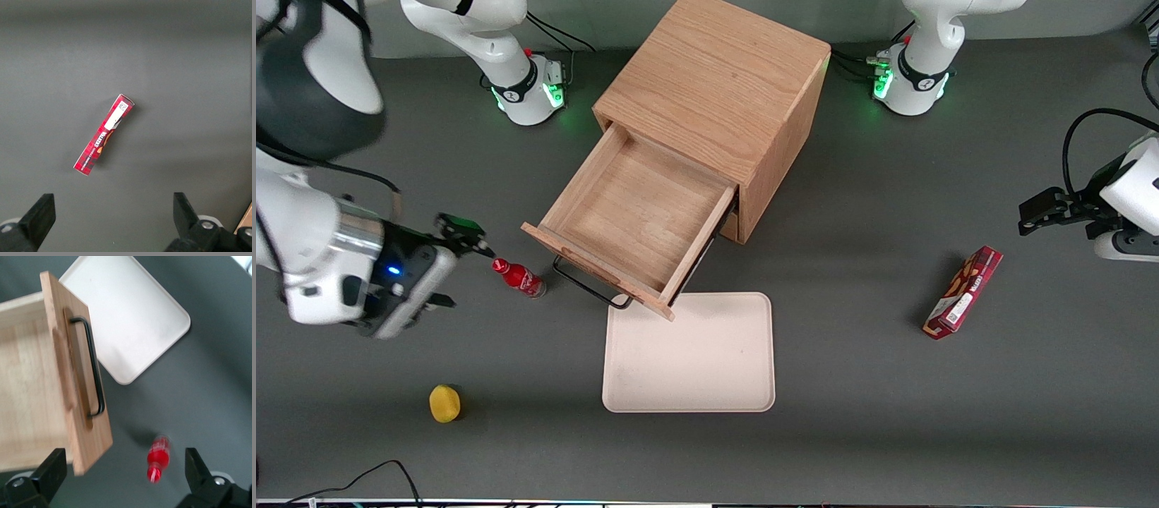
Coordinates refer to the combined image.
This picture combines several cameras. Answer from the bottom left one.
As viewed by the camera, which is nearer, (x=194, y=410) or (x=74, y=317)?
(x=74, y=317)

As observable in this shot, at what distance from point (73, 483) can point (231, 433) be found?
0.505 m

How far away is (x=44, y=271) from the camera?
0.650 m

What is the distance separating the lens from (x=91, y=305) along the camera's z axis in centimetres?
61.2

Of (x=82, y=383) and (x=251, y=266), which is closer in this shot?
(x=82, y=383)

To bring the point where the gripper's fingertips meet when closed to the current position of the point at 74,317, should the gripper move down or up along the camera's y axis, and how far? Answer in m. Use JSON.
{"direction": "up", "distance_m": 0.161}

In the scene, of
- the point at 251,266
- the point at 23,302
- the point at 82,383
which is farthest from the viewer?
the point at 251,266

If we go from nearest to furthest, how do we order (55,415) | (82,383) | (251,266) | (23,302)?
(82,383) → (23,302) → (55,415) → (251,266)

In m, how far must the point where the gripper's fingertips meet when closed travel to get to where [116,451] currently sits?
0.483

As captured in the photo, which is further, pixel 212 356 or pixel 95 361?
pixel 212 356

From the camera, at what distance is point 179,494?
56.7 cm

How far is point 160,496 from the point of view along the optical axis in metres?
0.582

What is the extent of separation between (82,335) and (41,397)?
16.5 centimetres

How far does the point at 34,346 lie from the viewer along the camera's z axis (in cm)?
42.8

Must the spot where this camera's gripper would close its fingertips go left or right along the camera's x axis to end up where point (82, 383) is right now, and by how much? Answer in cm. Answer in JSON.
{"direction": "left", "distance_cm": 6.9}

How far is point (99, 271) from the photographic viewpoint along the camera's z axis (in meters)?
0.603

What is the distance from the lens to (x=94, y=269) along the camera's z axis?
0.607 meters

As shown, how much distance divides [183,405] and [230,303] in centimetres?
29.9

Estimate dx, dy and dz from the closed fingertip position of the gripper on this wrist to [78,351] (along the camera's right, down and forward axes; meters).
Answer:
(-0.077, -0.104, 0.189)

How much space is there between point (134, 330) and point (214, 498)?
21.18 inches

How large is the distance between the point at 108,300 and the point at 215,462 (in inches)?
21.74

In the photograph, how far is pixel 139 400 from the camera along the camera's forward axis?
58.7 cm

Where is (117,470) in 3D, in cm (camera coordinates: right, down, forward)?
(-2.6, 27.0, 61.4)

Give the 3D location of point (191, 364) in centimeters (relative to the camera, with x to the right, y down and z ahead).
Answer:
(17.9, -4.7, 54.5)

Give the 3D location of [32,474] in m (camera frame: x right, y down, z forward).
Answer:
(-0.051, 0.050, 0.112)

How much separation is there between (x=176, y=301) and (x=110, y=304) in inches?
7.47

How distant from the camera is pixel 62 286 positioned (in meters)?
0.344
